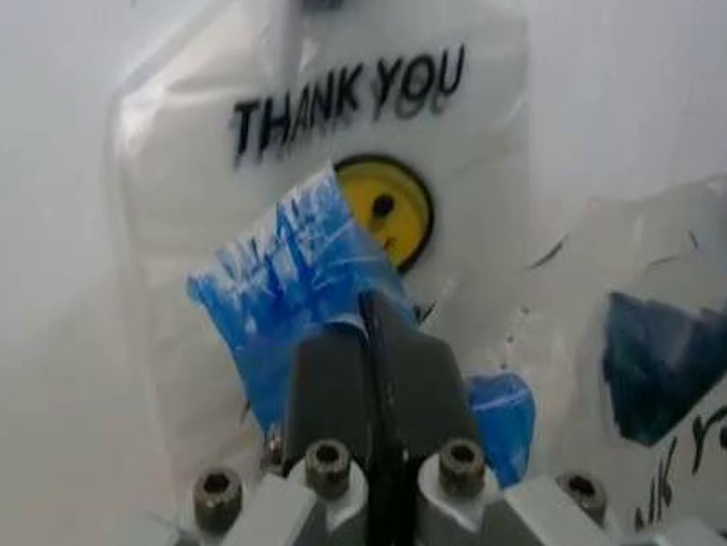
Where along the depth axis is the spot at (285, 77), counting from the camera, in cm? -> 33.5 centimeters
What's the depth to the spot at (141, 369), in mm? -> 365 millimeters
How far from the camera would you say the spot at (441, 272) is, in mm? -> 453 millimeters
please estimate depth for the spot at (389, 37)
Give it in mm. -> 375 millimeters
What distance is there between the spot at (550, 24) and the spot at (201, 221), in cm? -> 30.8 centimeters
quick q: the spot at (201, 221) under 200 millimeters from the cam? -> nope
